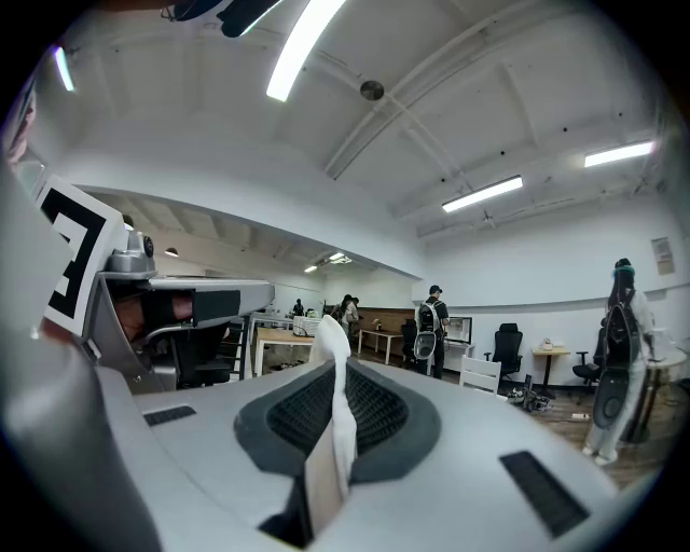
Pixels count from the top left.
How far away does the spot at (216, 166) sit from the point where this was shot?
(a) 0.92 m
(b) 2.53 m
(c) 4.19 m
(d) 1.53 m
(d)
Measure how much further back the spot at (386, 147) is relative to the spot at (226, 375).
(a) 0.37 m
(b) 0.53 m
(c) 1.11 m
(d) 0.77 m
(d)
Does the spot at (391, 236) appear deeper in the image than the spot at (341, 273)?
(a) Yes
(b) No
(b)
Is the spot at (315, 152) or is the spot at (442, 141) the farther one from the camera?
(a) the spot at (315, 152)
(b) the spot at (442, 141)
(a)
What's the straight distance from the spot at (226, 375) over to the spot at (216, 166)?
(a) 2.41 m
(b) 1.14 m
(a)
